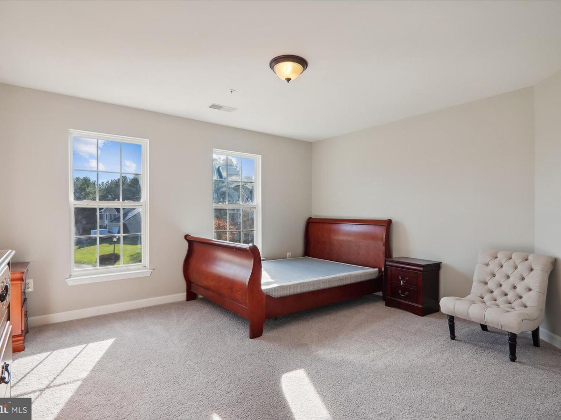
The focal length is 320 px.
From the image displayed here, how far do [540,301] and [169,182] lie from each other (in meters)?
4.05

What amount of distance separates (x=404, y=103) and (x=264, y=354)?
121 inches

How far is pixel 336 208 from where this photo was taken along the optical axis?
528cm

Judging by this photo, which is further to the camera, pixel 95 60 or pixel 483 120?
pixel 483 120

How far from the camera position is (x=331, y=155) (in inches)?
212

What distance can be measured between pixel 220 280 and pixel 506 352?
270 cm

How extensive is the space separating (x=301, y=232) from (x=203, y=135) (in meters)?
2.34

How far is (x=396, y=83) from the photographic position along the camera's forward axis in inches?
123

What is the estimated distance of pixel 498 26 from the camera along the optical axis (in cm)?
218

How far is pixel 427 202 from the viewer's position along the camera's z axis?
4.07 meters

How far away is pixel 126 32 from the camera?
7.35 ft

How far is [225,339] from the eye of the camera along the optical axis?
2960 mm

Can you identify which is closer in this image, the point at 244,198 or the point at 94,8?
the point at 94,8

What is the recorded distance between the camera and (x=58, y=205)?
3386 millimetres

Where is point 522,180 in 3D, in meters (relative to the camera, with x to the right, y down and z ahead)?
(2.46, -0.30, 3.25)

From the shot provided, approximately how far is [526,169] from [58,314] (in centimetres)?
507

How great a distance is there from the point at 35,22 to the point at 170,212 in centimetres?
239

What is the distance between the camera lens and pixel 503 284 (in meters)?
3.04

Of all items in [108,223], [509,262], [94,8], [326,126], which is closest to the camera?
[94,8]

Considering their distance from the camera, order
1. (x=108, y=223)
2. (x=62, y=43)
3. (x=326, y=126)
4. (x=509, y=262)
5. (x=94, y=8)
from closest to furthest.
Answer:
(x=94, y=8)
(x=62, y=43)
(x=509, y=262)
(x=108, y=223)
(x=326, y=126)

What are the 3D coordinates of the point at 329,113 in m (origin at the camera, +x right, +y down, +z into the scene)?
(0.62, -1.23, 4.05)

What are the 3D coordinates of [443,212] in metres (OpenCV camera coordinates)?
(1.99, 0.03, 3.91)

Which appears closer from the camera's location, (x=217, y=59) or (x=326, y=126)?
(x=217, y=59)
